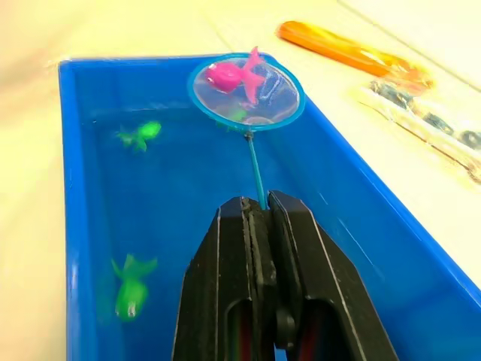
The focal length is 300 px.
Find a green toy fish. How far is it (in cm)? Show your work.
Position in the image: (132, 295)
Endpoints: (134, 258), (138, 314)
Size in pixels = √((138 - 134)² + (314 - 258)²) = 56 px
Physical size ≈ 3.5 cm
Depth = focal length · physical size / size in pixels = 300 · 3.5 / 56 = 18.8 cm
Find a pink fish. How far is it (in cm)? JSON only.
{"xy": [224, 75], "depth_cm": 19.0}
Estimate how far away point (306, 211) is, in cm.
7.3
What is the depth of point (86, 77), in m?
0.23
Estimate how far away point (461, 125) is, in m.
0.41
